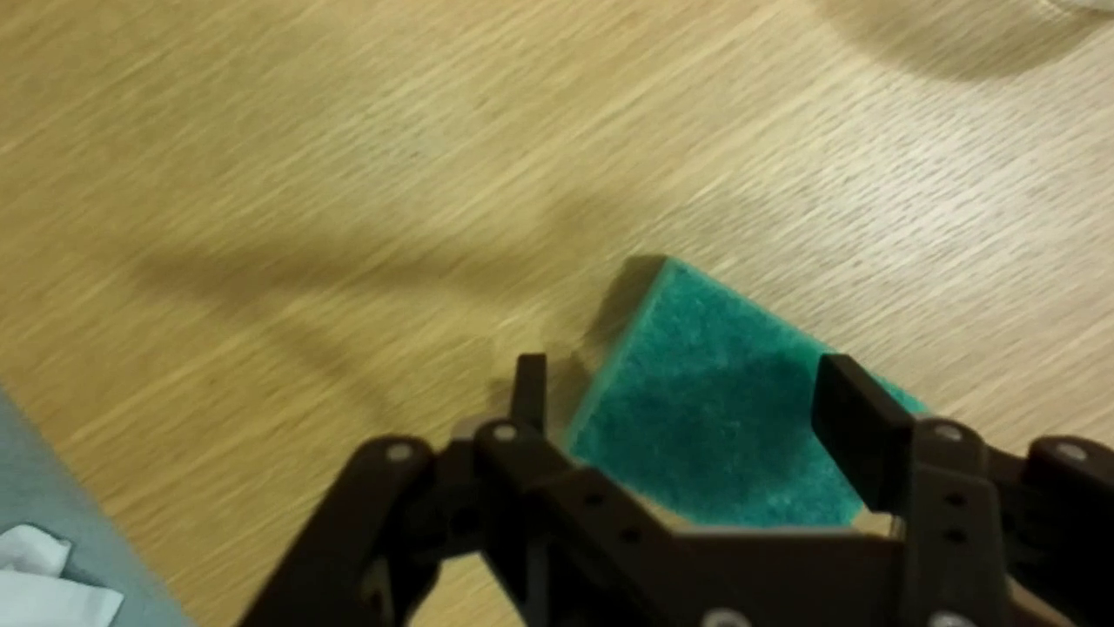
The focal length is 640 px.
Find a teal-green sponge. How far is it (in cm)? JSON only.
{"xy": [690, 425], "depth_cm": 17.6}
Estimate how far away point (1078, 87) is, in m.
0.179
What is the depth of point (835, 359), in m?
0.154
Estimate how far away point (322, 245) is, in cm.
18.1
